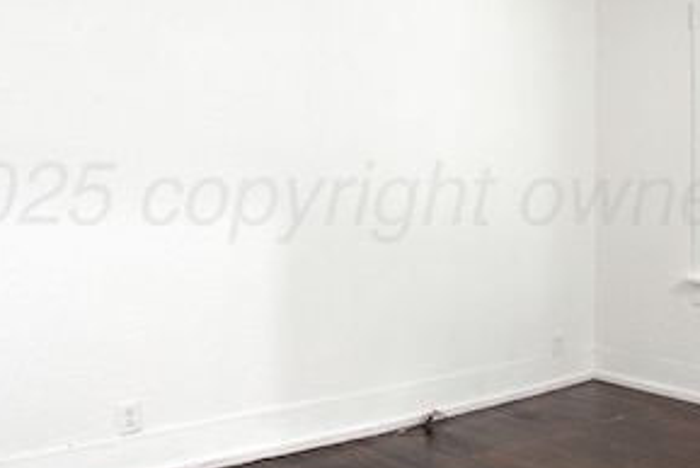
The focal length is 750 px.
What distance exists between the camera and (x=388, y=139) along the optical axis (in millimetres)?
4013

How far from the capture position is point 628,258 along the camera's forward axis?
183 inches

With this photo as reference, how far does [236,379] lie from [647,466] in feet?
6.34

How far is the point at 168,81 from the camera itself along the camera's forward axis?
342cm

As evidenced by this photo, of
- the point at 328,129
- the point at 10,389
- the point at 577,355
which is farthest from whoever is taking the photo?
the point at 577,355

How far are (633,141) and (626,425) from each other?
181 centimetres

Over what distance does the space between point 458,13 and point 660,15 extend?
1.32 metres

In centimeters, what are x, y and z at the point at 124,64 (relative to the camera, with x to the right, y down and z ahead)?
(-92, -72, 333)

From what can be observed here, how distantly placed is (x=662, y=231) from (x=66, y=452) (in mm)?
3390

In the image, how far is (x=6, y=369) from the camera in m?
3.15

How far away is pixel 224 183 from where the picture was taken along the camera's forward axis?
3567 millimetres

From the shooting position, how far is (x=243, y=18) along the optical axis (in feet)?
11.7

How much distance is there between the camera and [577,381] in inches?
188

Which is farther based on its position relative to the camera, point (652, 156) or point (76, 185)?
point (652, 156)

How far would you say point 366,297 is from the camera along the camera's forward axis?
13.0ft

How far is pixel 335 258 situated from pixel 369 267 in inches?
8.3

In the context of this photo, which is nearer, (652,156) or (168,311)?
(168,311)

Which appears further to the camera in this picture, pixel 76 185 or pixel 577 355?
pixel 577 355

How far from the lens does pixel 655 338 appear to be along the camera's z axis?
4504 millimetres

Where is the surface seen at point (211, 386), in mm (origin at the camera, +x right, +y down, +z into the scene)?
(-591, 681, 3565)

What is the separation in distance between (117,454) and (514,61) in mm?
2989

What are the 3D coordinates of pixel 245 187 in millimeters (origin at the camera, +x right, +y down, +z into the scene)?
(-459, -219, 3618)

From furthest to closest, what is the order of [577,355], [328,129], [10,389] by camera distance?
[577,355], [328,129], [10,389]
